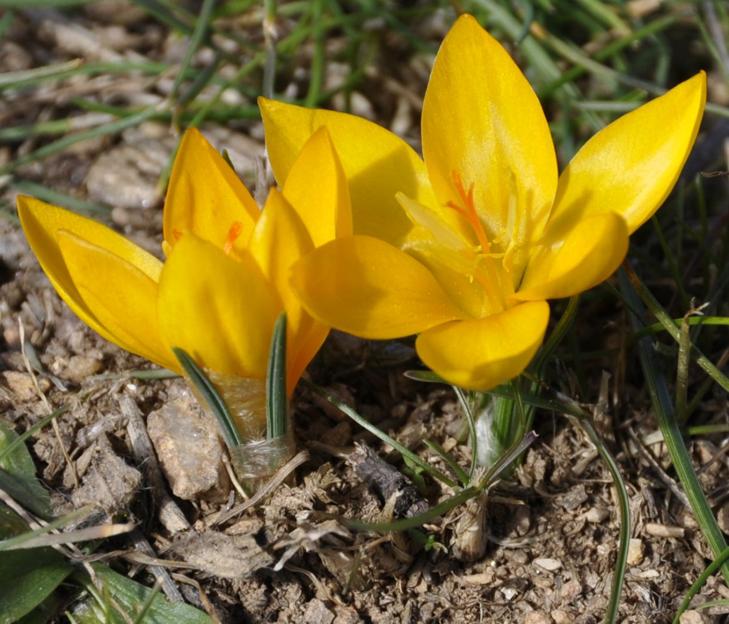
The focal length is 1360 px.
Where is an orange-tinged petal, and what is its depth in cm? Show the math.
Pixel: (488, 135)
Edges: (455, 24), (525, 260)
Size in the image = √((525 − 455)² + (260 − 24)²) = 246 px
Actual size ≈ 3.1 cm
Distance from the camera = focal length × actual size ÷ size in the image = 1360 × 3.1 ÷ 246 = 17.1 cm
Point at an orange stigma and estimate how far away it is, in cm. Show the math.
Pixel: (469, 210)
Edges: (451, 171), (488, 252)
Size in the image = √((488 − 451)² + (252 − 171)²) = 89 px
Actual size ≈ 1.1 cm
Distance from the camera = focal length × actual size ÷ size in the image = 1360 × 1.1 ÷ 89 = 16.8 cm
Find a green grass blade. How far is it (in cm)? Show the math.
Pixel: (380, 434)
Edges: (302, 378), (456, 486)
Size in the image = √((456 − 302)² + (486 − 378)²) = 188 px
Actual size ≈ 2.3 cm
Distance from the camera = focal length × actual size ÷ size in the image = 1360 × 2.3 ÷ 188 = 16.6 cm
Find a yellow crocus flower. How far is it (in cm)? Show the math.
Pixel: (479, 212)
Edges: (293, 281), (698, 128)
Size in the image = √((698 − 293)² + (281 − 128)²) = 433 px
Actual size ≈ 5.3 cm
Distance from the camera = focal length × actual size ÷ size in the image = 1360 × 5.3 ÷ 433 = 16.6 cm
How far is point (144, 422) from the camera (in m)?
0.176
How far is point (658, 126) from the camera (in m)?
0.162
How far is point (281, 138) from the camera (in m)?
0.167
